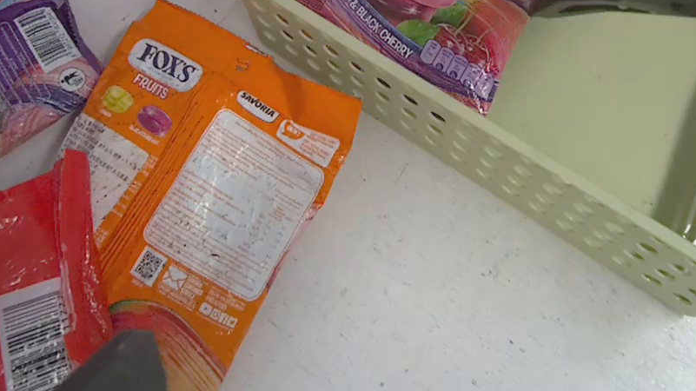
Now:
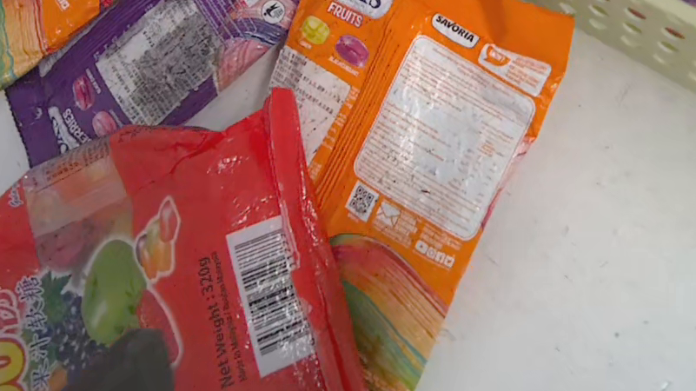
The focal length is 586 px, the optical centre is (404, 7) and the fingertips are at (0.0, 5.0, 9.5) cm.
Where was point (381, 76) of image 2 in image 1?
[181, 146]
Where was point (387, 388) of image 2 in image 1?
out of view
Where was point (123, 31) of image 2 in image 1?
out of view
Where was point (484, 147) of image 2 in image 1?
[275, 212]
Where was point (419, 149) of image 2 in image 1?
[213, 214]
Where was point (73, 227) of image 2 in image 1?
out of view
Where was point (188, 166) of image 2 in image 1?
out of view
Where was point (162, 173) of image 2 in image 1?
out of view
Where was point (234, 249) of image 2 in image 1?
[1, 312]
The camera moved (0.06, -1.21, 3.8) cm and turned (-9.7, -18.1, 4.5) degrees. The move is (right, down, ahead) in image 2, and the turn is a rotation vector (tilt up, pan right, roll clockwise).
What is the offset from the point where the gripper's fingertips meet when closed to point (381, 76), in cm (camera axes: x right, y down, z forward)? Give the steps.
In image 1: (181, 146)
Lens distortion: small, but non-square pixels can throw off triangulation
Depth: about 26.3 cm
Right of the camera: about -1.1 cm
Down from the camera: about 2.9 cm
Offset = (right, down, depth) - fingertips = (-1.1, 2.9, 26.3) - (0.0, 5.0, 9.5) = (-1.1, -2.1, 16.8) cm
Between the fingers? no
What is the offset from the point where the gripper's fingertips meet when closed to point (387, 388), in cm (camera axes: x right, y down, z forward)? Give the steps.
In image 1: out of view, so can't triangulate
Depth: about 22.9 cm
Right of the camera: about -0.7 cm
Down from the camera: about 13.9 cm
Offset = (right, down, depth) - fingertips = (-0.7, 13.9, 22.9) - (0.0, 5.0, 9.5) = (-0.7, 8.9, 13.4) cm
Between the fingers? no
